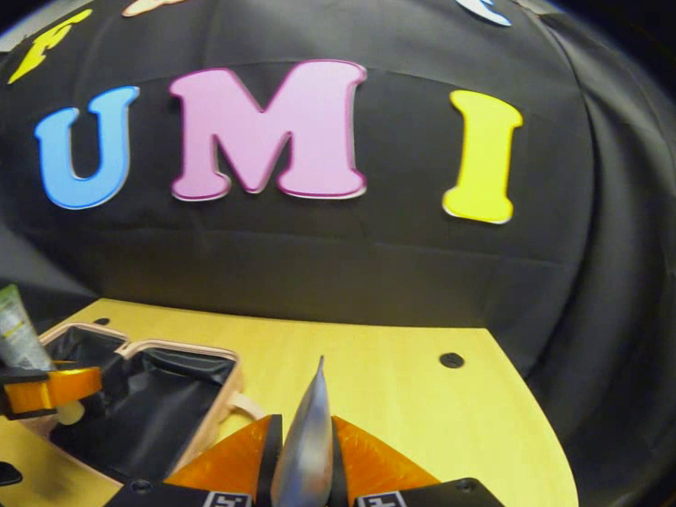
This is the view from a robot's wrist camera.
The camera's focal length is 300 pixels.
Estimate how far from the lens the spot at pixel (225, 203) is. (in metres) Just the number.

0.531

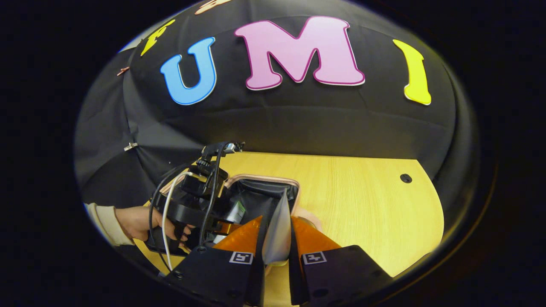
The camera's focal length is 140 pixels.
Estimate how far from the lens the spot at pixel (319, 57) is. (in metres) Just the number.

0.274

